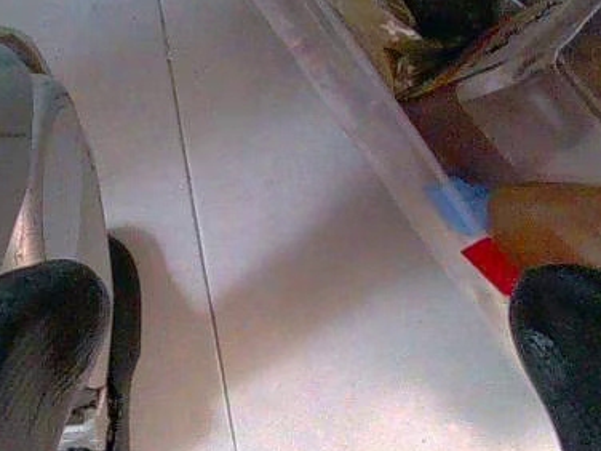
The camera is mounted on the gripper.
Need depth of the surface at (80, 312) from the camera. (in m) 0.093m
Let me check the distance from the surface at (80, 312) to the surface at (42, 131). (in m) 0.111m
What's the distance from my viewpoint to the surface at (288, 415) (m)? 0.558m
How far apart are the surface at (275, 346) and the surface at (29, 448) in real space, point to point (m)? 0.487m
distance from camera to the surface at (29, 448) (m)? 0.076m
